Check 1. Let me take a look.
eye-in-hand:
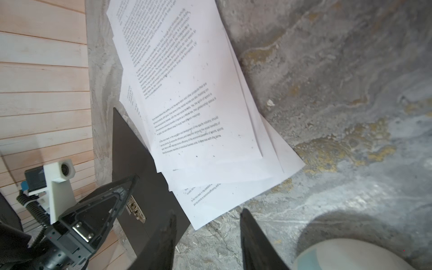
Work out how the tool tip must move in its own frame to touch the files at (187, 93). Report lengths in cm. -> Left by 2.3 cm, then up by 4.0 cm, then forward by 14.0 cm.
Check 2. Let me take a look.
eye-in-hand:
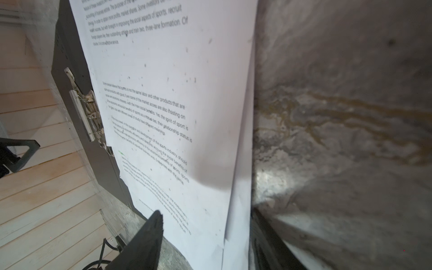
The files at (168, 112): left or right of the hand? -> Left.
